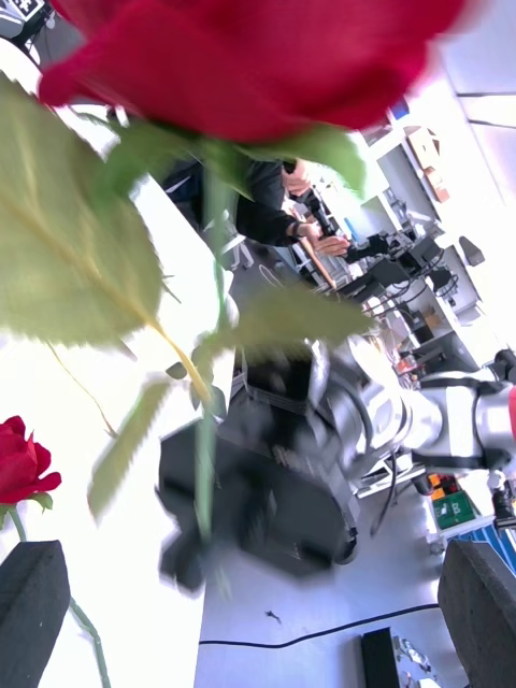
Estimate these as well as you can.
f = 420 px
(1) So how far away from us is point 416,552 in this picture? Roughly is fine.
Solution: The photo places point 416,552 at a depth of 3.9 m.
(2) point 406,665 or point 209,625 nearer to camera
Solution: Of point 406,665 and point 209,625, the lower depth value goes to point 209,625.
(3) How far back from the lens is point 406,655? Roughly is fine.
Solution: The distance between the camera and point 406,655 comes out to 2.4 m.
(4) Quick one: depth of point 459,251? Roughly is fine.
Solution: Point 459,251 has a depth from the camera of 4.1 m.
